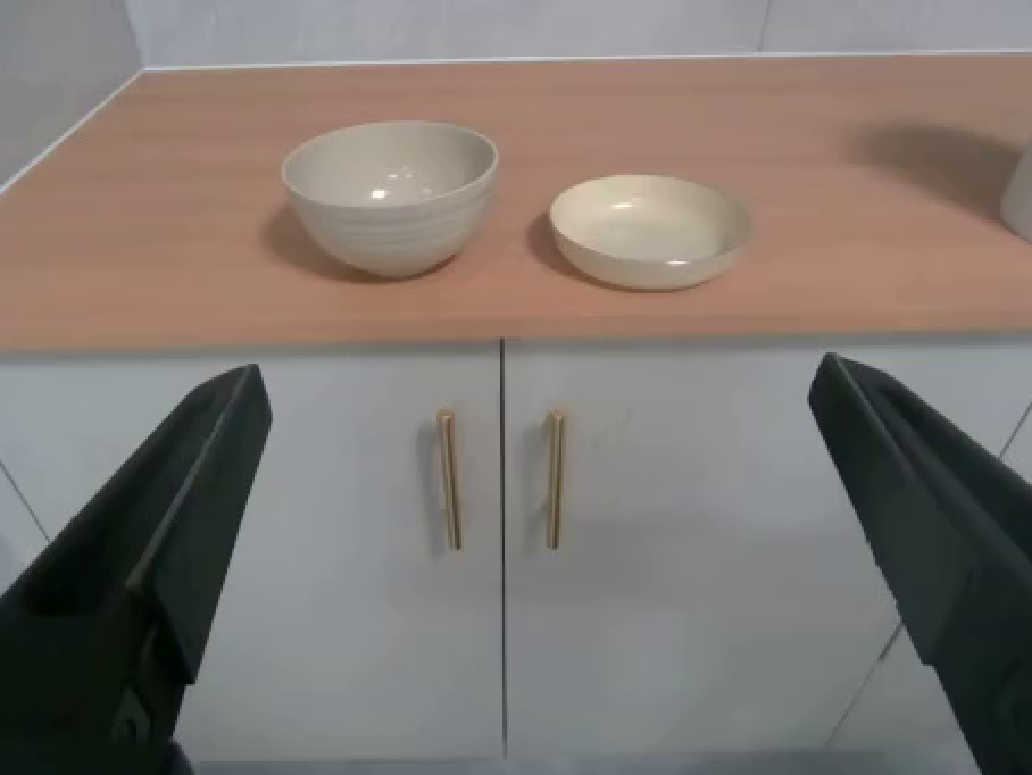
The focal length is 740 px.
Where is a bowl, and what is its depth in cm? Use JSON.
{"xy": [387, 180], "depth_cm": 55.3}
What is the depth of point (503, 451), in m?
0.567
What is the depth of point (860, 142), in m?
0.725
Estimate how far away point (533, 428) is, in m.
0.550
